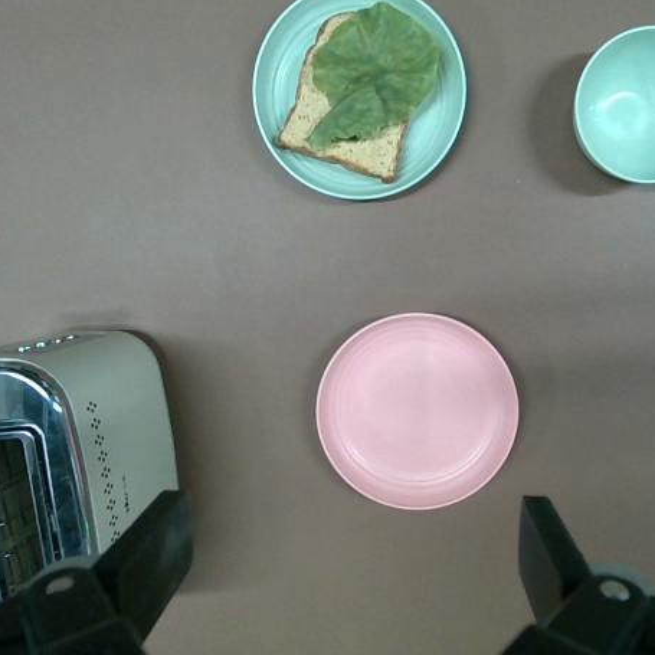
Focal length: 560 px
Sorting detections by x ascending, would the toaster come after or before an object sitting exactly at the image centre? Before
From the camera's view, which side of the gripper, right or left, is the same side the toaster is on? Left
